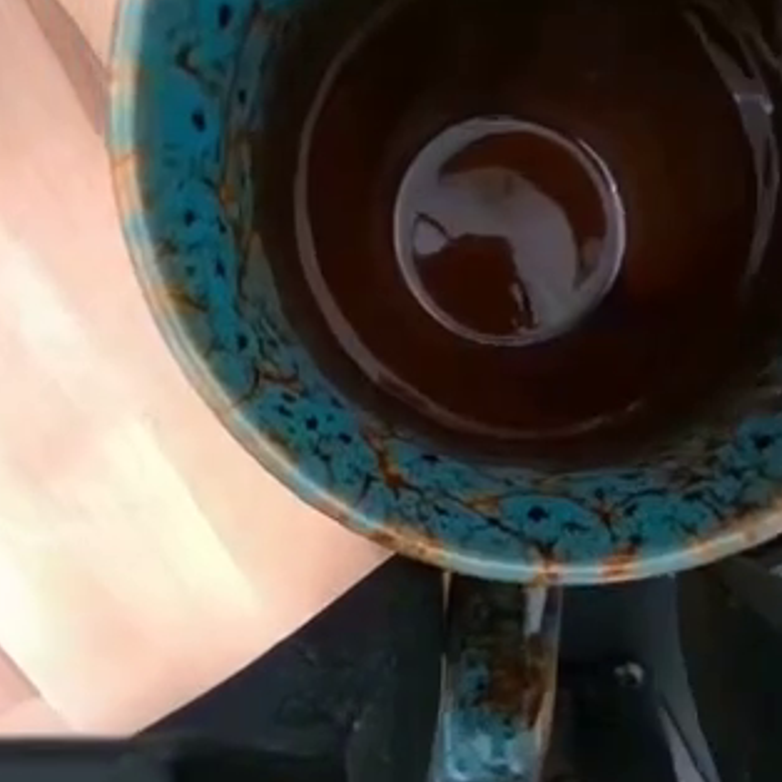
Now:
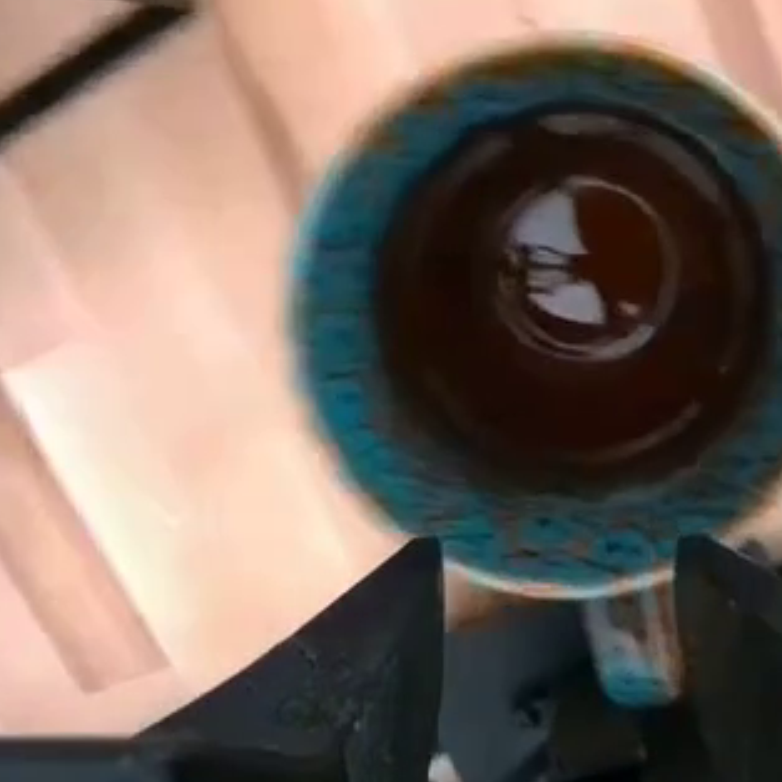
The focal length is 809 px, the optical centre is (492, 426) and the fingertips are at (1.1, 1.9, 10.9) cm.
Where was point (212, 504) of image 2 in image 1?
[63, 513]
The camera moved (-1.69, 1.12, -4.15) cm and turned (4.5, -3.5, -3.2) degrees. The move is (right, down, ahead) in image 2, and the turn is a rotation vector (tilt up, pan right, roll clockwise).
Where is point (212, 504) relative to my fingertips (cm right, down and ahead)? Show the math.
Same point in image 1: (63, 513)
Lens distortion: small
Corrected for the turn = (63, 513) rotated by (-4.5, 3.5, 3.2) degrees = (115, 552)
Shift in x = 115 − 212 = -97 px
Pixels from centre = 115 − 492 = -377 px
Depth = (focal length × move right − pixels from centre × move ahead) ÷ shift = (809 × (-1.69) − (-377) × (-4.15)) ÷ (-97) = (-1367.21 − 1564.55) ÷ (-97) = -2931.76 ÷ (-97) = 30.2 cm
Right of the camera = (x − centre x) × depth ÷ focal length = (212 − 492) × 30.2 ÷ 809 = -10.5 cm
Down from the camera = (y − centre y) × depth ÷ focal length = (504 − 426) × 30.2 ÷ 809 = 2.9 cm
Offset = (right, down, depth) − fingertips = (-10.5, 2.9, 30.2) − (1.1, 1.9, 10.9) = (-11.6, 1.0, 19.3) cm
Would closing now pinch that exact spot? no
